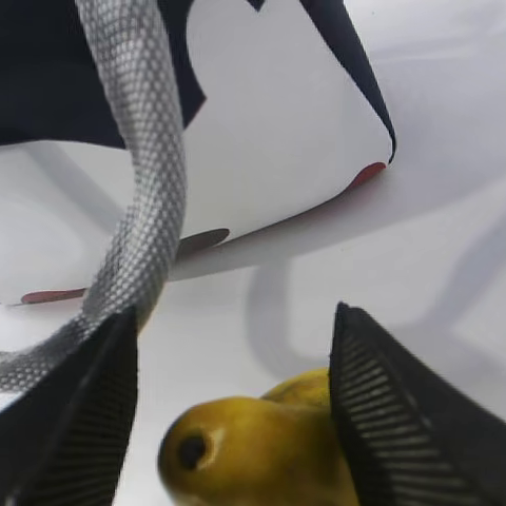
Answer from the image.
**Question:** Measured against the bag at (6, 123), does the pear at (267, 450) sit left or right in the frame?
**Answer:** right

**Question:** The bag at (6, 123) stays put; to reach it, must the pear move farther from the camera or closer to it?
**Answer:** farther

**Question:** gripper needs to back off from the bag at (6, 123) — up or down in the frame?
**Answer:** down

